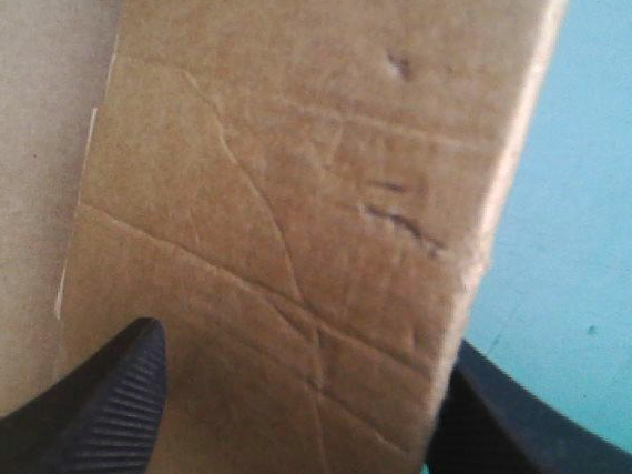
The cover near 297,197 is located 40 mm from the end effector's fingertips.
